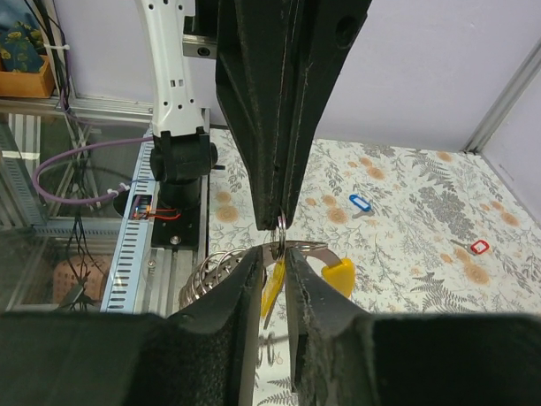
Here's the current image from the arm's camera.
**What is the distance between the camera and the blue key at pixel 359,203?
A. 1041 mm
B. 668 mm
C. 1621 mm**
B. 668 mm

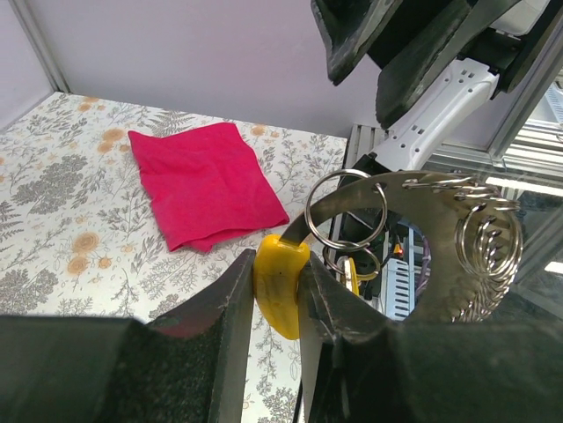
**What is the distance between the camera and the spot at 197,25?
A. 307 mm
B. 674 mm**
B. 674 mm

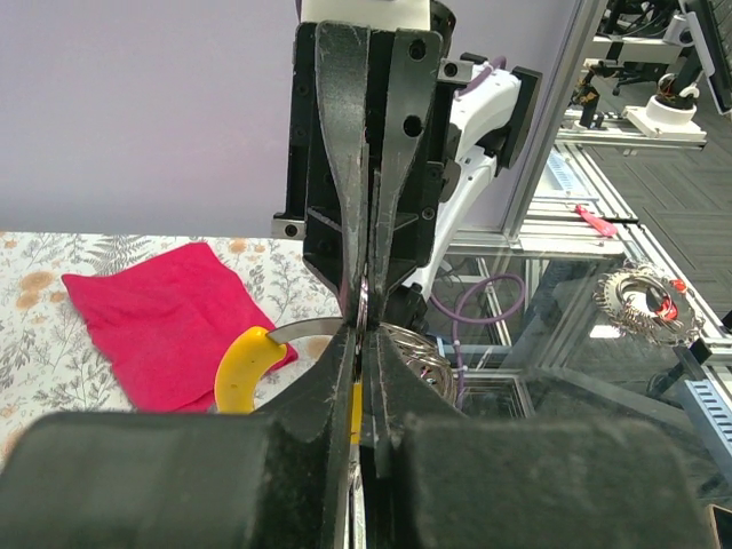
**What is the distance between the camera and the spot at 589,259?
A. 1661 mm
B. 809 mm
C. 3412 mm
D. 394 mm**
B. 809 mm

